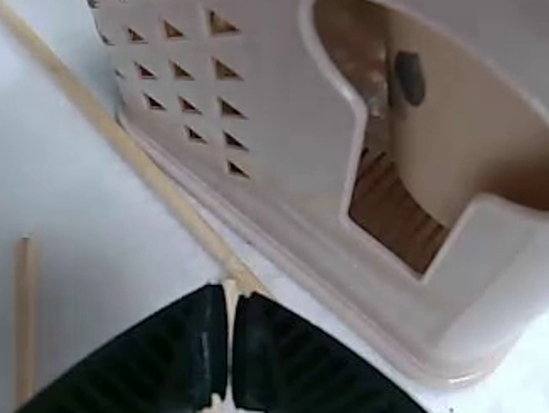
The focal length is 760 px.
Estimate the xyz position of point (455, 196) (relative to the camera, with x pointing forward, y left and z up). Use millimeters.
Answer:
(139, -33, 2)

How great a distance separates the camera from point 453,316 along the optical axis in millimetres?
171

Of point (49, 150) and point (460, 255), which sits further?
point (49, 150)

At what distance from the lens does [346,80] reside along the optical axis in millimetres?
136

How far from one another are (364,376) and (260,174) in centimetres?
8.5

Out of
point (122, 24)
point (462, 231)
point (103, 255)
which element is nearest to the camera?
point (462, 231)

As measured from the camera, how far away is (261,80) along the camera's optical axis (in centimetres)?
14.8

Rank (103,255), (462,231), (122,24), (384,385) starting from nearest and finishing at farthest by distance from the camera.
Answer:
(384,385) < (462,231) < (122,24) < (103,255)

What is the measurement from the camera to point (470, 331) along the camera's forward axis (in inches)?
6.87

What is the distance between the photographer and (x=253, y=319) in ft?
0.430

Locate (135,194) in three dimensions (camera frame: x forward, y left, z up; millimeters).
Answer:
(235, 43, 4)

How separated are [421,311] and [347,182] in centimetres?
4.2

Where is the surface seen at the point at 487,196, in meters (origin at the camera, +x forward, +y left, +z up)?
(0.126, -0.035, 0.002)

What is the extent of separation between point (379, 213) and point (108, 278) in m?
0.093

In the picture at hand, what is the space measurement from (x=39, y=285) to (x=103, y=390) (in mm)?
124

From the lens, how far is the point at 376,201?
0.168 meters

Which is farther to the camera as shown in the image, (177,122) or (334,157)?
(177,122)

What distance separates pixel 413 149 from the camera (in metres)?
0.140

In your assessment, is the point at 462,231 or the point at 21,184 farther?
the point at 21,184

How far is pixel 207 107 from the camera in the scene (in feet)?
0.590

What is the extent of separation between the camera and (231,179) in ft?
0.678

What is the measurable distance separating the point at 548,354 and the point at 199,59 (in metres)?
0.129

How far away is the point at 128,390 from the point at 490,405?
0.132 metres
